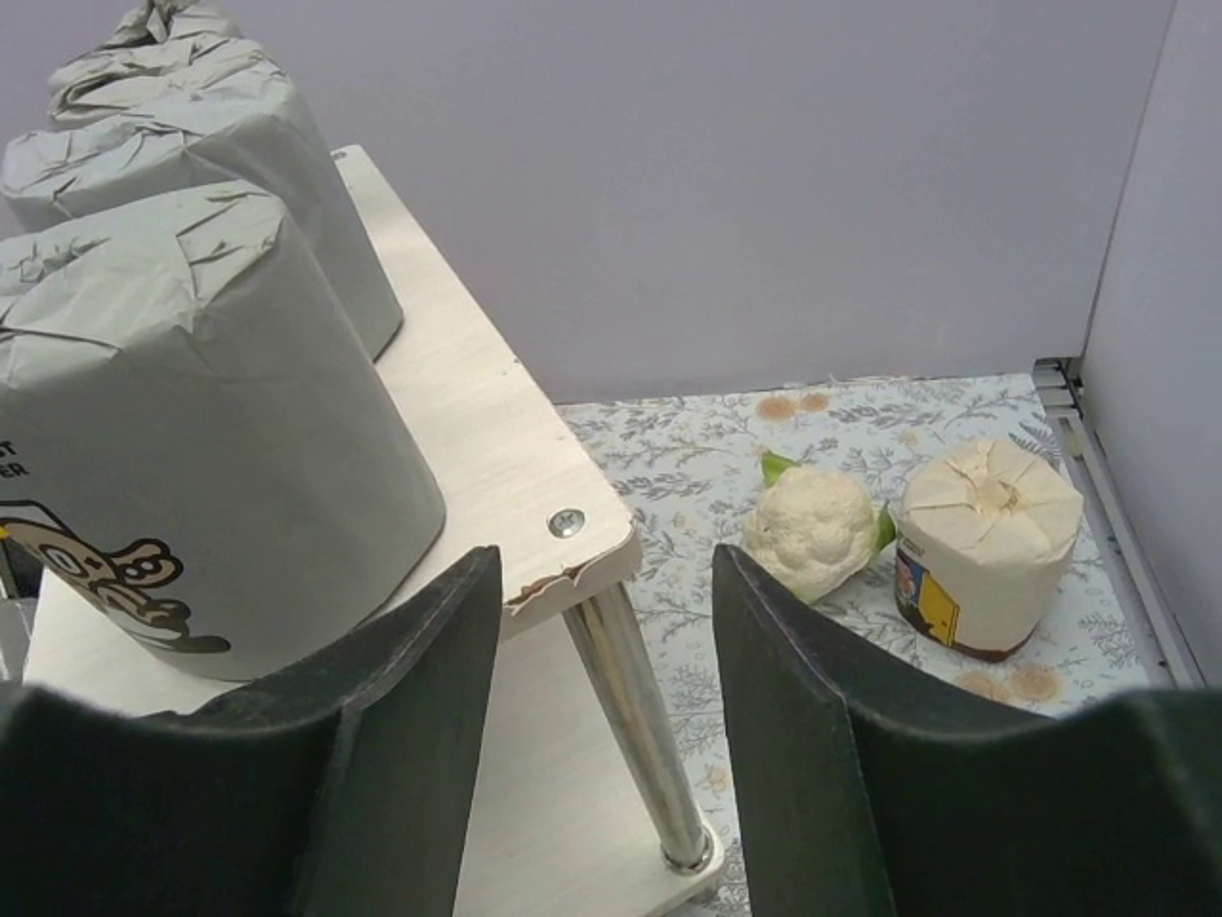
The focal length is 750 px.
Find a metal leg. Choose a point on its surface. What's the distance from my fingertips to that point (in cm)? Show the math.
Where the fingertips would meet: pixel (604, 563), depth ~ 14.9 cm
Metal leg: pixel (604, 629), depth ~ 26.1 cm
Forward = object depth - fingertip depth = 26.1 - 14.9 = 11.2 cm
Right of the fingertips ~ -0.1 cm
Down from the fingertips ~ 3.7 cm
Straight-line distance = sqrt(forward**2 + right**2 + down**2) = sqrt(11.2**2 + (-0.1)**2 + 3.7**2) = 11.8 cm
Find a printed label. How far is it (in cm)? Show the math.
Position in the image: (919, 591)
Opposite edges: (896, 570), (955, 629)
Span in pixels = sqrt((955 - 896)**2 + (629 - 570)**2) = 83 px
Actual span ~ 5.7 cm
Distance from the camera = focal length * actual span / span in pixels = 750 * 5.7 / 83 = 51.5 cm
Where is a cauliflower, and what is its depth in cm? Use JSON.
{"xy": [812, 533], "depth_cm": 56.1}
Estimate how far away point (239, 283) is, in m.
0.16
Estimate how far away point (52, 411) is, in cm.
15.0
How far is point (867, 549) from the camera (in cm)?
56.5
